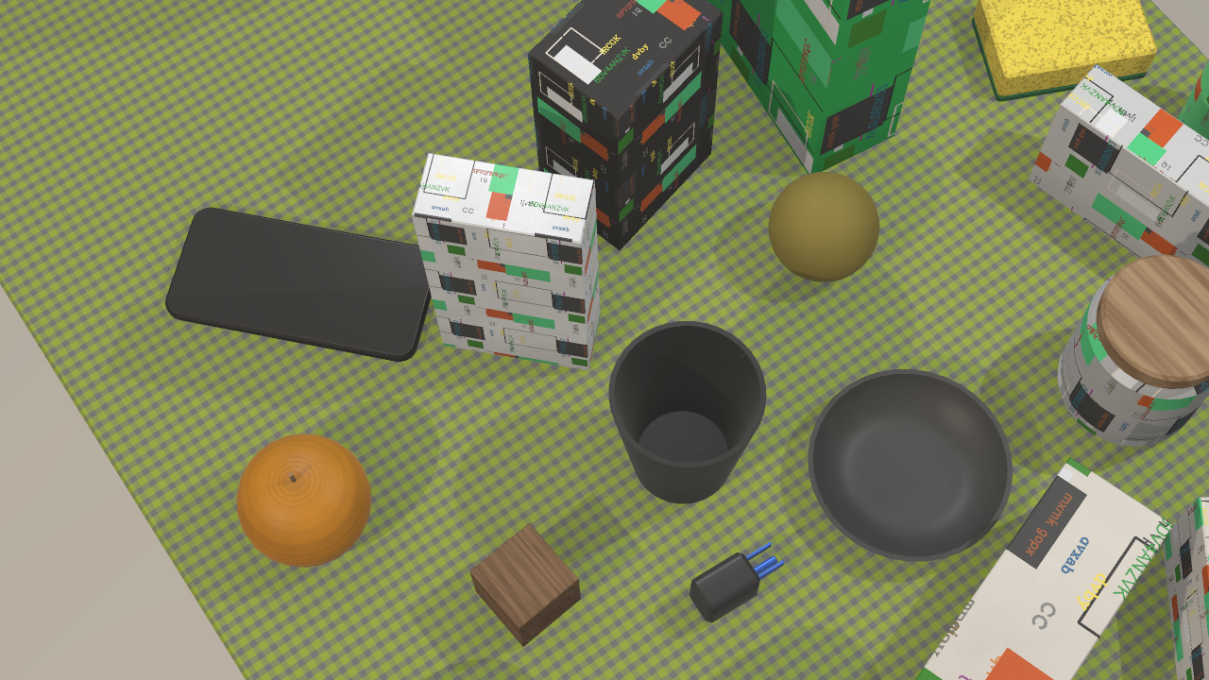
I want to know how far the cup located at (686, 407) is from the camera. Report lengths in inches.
Approximately 42 in
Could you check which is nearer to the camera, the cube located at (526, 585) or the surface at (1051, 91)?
The cube located at (526, 585)
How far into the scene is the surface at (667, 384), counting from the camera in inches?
Approximately 41 in
